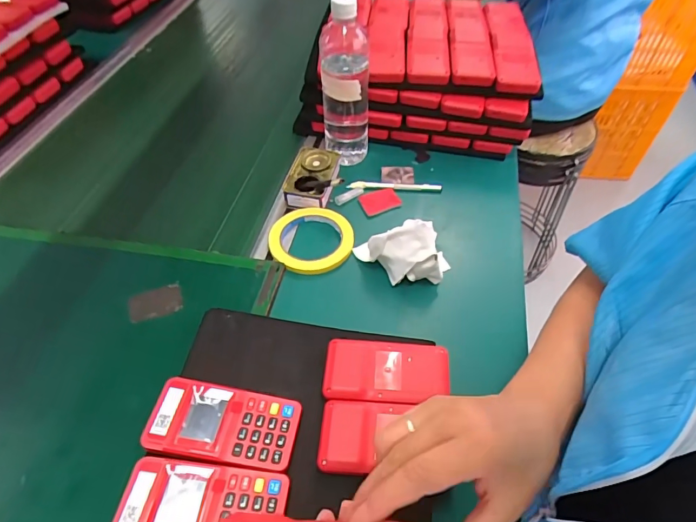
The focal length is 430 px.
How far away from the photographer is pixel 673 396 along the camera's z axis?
0.204m

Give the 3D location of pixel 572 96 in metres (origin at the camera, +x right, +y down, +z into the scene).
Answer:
(0.541, -0.396, 0.988)

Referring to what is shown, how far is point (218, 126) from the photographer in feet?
4.155

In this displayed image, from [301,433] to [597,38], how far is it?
101.0 centimetres

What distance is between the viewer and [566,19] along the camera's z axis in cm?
87.0

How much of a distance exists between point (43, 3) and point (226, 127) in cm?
49.5

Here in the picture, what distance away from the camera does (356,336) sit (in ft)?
1.526

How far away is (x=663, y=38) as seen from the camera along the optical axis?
140.2cm

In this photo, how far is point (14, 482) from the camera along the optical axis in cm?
40.3

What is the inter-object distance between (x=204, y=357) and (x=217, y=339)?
0.022 meters

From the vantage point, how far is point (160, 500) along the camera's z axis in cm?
34.9

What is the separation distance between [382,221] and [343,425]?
299 millimetres

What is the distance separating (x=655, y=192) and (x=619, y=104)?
5.190 ft

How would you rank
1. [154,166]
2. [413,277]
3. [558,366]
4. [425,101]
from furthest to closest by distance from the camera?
[154,166]
[425,101]
[413,277]
[558,366]

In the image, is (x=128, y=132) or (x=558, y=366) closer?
(x=558, y=366)

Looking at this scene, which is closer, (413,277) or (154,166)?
(413,277)

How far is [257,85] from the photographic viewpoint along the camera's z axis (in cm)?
147.7

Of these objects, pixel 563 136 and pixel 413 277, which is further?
pixel 563 136

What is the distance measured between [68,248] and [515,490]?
0.608 metres

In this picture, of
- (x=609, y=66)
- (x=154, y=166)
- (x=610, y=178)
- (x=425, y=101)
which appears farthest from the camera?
(x=610, y=178)

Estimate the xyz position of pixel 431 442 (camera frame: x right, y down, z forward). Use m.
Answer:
(0.050, 0.109, 0.252)

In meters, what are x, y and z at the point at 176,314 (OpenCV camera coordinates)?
(-0.193, 0.060, 0.506)

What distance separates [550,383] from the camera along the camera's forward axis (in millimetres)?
314
